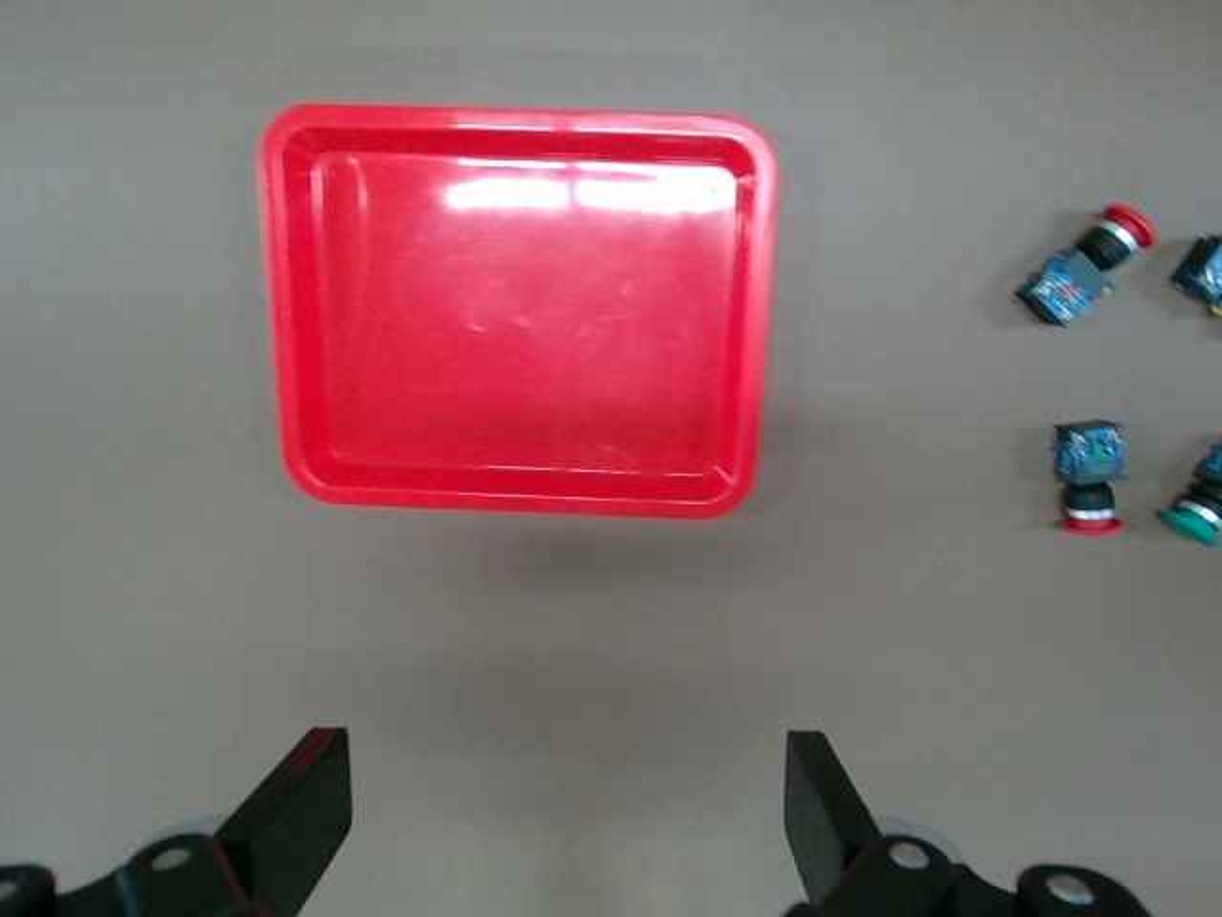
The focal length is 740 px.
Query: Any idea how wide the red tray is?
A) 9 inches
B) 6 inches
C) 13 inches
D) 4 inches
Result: C
